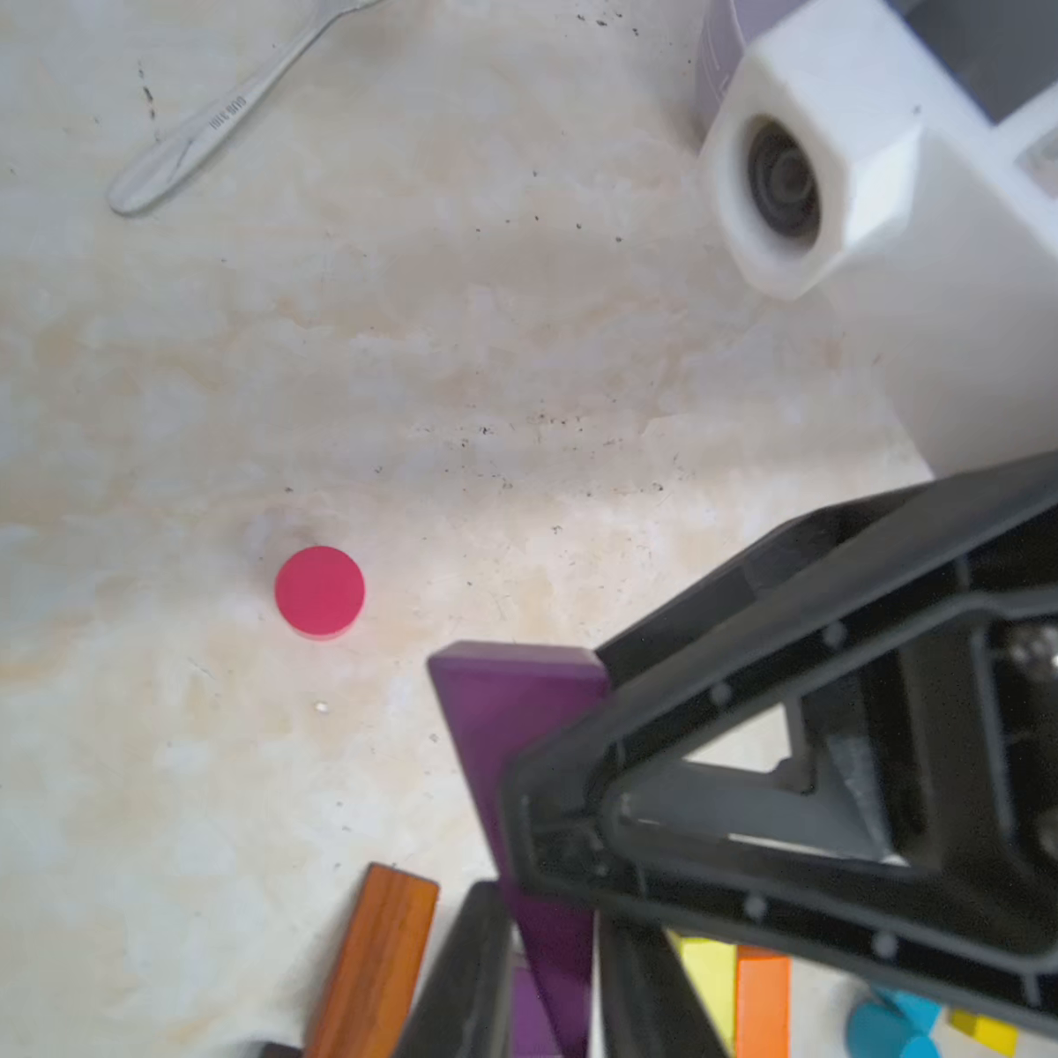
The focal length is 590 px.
For the pink cylinder at pixel [317, 592], the width is three centimetres.
The depth at the pink cylinder at pixel [317, 592] is twenty-one centimetres.
